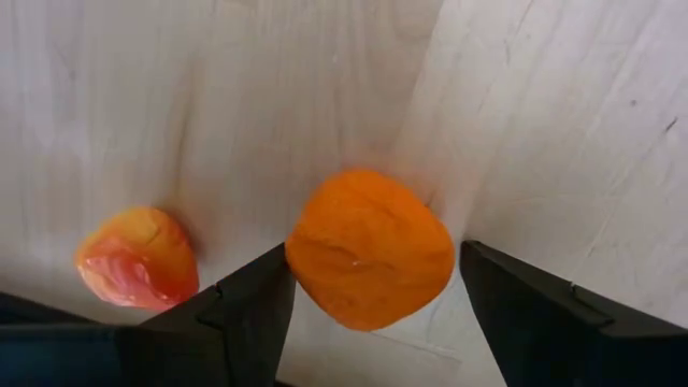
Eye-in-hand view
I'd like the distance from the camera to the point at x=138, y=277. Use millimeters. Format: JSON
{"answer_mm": 103}
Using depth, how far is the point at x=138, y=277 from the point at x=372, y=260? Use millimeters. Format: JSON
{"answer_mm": 72}
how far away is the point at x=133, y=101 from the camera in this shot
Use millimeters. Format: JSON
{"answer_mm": 108}
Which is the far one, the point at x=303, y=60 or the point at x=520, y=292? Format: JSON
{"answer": "point at x=303, y=60"}
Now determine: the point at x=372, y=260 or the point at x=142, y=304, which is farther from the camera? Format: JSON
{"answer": "point at x=142, y=304"}
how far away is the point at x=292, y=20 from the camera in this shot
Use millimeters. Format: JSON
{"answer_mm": 93}
